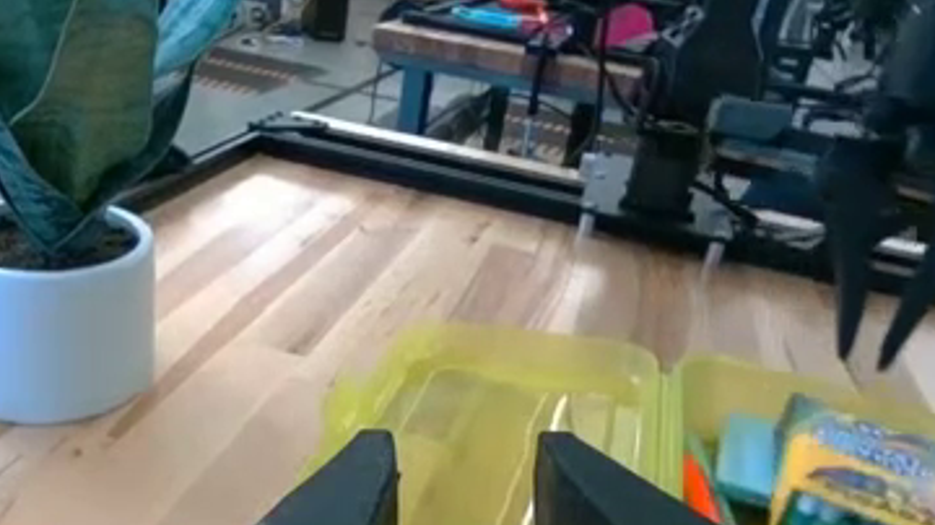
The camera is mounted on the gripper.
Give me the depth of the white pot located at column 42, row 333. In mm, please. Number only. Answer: 347
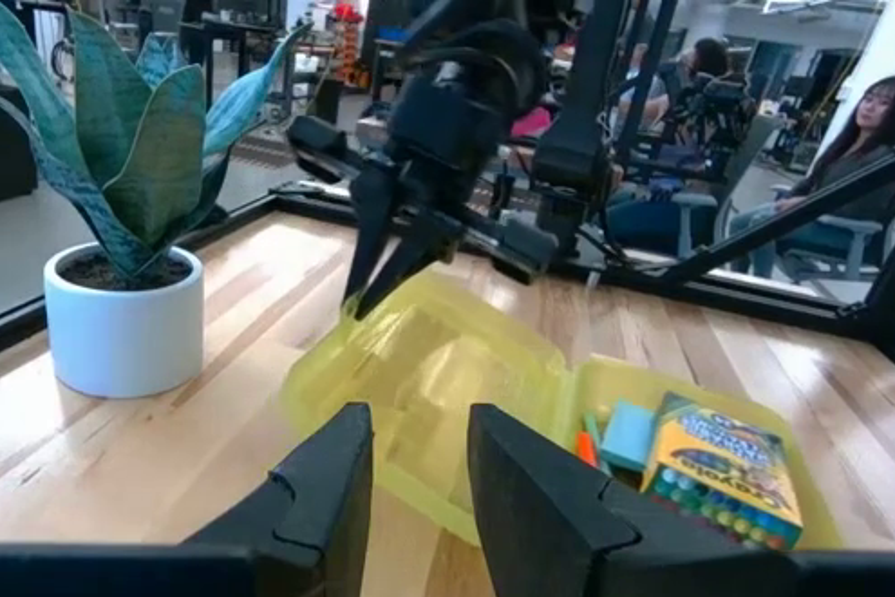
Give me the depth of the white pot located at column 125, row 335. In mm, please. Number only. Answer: 346
